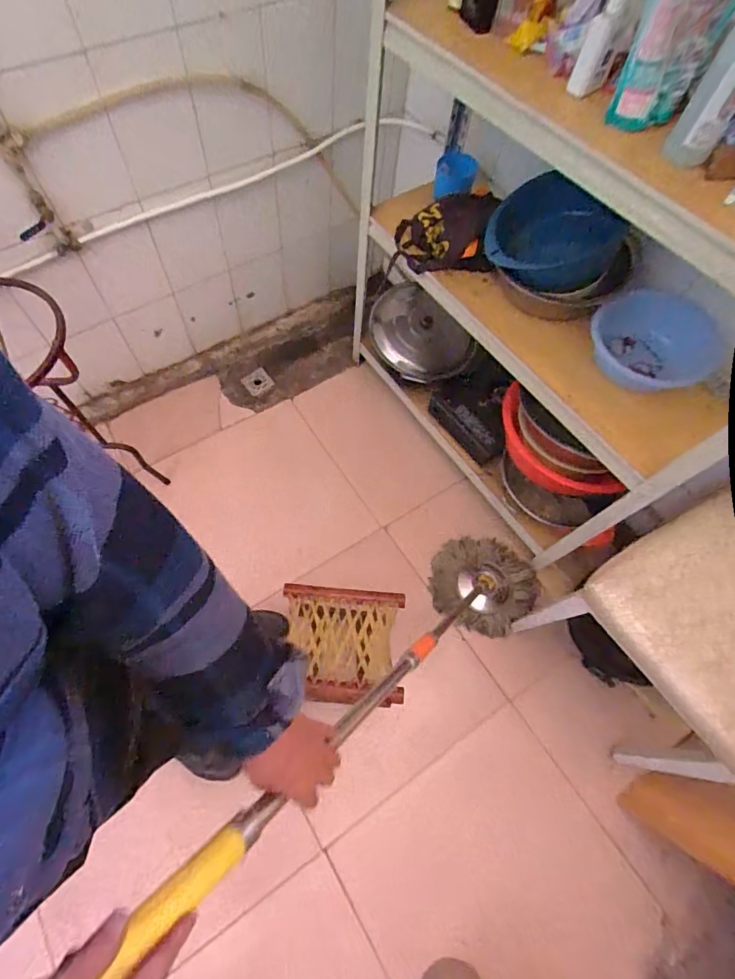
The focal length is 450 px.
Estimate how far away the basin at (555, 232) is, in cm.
91.6
